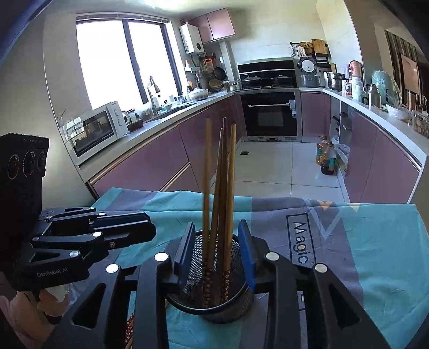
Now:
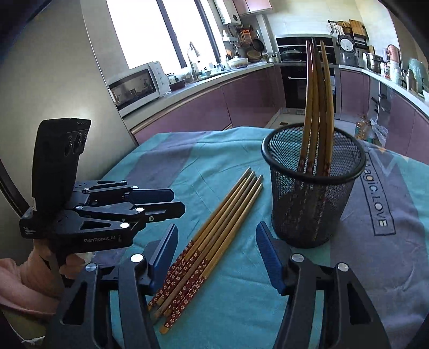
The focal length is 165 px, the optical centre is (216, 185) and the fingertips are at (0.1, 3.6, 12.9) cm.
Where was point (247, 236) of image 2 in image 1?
[174, 310]
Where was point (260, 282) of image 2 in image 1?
[190, 346]
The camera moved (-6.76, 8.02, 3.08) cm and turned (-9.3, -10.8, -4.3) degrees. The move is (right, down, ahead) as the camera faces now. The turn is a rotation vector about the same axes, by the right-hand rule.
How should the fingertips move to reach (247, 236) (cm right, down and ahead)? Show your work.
Same point in image 1: (174, 310)
Lens distortion: too large to triangulate
Estimated depth ≈ 17.4 cm
Right of the camera ≈ 3.4 cm
Down from the camera ≈ 5.5 cm
From the fingertips = (right, down, depth) − fingertips = (3.4, 5.5, 17.4) − (0.1, 3.6, 12.9) = (3.3, 1.9, 4.5) cm
Between the fingers? no
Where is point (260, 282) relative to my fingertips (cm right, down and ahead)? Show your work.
Same point in image 1: (190, 346)
Lens distortion: too large to triangulate
Estimated depth ≈ 13.2 cm
Right of the camera ≈ 4.1 cm
Down from the camera ≈ 9.0 cm
From the fingertips = (right, down, depth) − fingertips = (4.1, 9.0, 13.2) − (0.1, 3.6, 12.9) = (4.0, 5.4, 0.3) cm
Between the fingers? no
